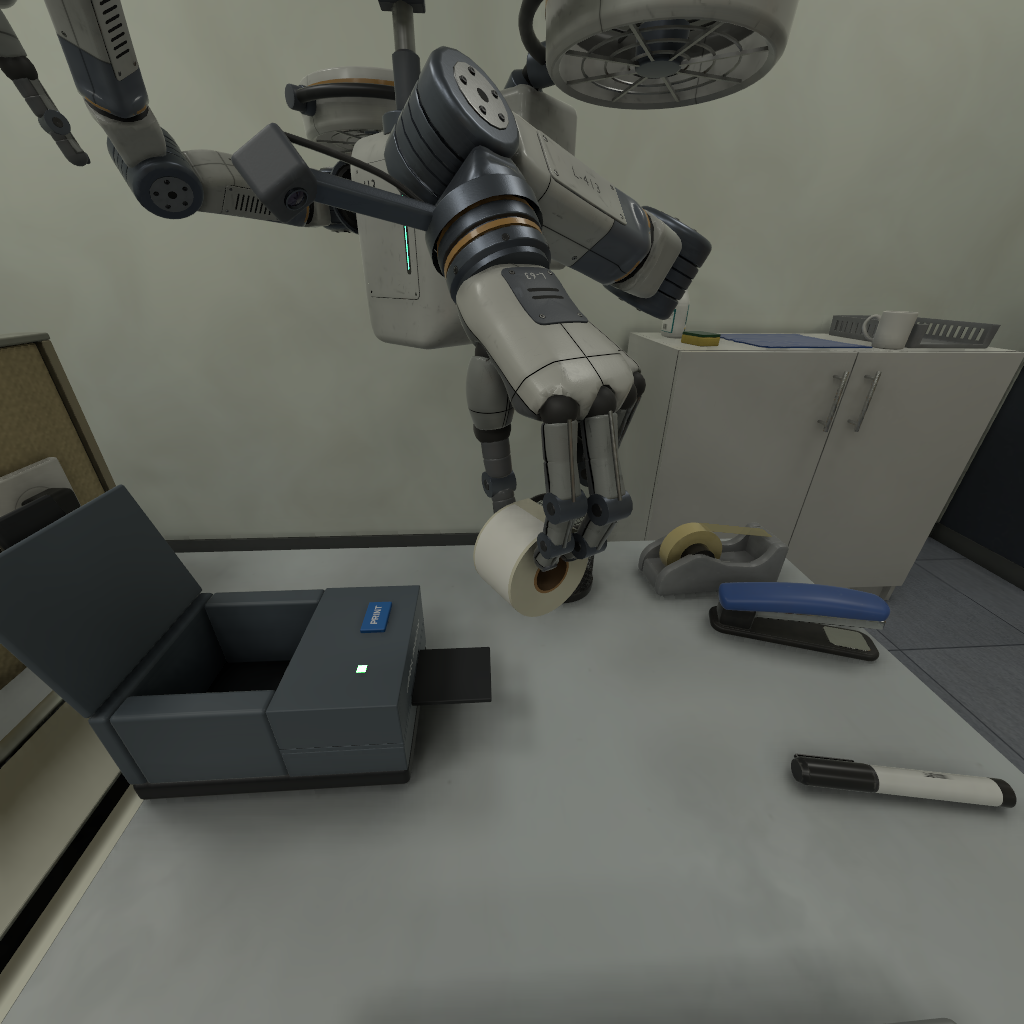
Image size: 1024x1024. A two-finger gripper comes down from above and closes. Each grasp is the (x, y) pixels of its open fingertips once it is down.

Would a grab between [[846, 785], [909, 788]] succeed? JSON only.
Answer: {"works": false, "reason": "too_narrow"}

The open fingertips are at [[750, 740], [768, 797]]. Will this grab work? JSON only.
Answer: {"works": false, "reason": "misses"}

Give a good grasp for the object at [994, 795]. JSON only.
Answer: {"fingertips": [[880, 763], [914, 815]]}

